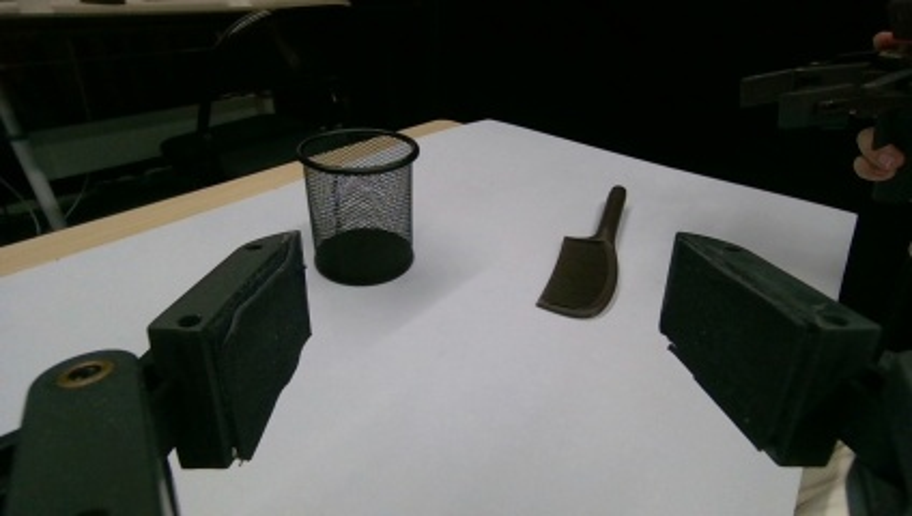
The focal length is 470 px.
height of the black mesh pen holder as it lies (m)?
0.100 meters.
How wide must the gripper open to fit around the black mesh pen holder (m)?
0.076 meters.
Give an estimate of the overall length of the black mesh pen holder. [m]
0.127 meters.
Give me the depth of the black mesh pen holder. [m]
0.320 meters.
